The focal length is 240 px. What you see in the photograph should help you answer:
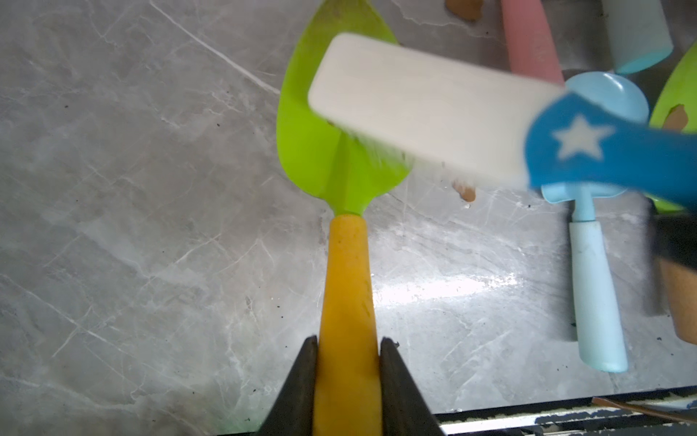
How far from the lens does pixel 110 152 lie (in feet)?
0.686

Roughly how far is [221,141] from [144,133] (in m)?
0.067

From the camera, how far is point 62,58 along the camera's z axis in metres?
0.204

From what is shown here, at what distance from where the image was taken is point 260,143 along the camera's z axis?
20.2 centimetres

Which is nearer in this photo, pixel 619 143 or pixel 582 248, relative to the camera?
pixel 619 143

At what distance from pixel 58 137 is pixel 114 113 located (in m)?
0.055

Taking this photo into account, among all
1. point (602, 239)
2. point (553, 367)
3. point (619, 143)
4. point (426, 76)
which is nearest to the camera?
point (619, 143)

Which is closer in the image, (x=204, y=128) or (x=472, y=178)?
(x=472, y=178)

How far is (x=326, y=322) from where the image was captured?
89 millimetres

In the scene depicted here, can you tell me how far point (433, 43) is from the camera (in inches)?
7.42

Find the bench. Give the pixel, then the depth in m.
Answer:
(150, 226), 0.213 m

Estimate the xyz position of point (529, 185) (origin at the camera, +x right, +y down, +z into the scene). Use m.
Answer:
(0.055, -0.008, 0.073)

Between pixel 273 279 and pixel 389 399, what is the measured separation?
16.2 cm

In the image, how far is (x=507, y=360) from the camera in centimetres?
20.9

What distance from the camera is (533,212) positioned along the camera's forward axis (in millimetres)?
197

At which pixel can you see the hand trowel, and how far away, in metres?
(344,241), 0.104 metres

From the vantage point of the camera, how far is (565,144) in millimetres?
69

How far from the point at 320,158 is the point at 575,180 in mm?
101

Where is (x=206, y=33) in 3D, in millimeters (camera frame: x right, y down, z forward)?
(-113, -137, 197)
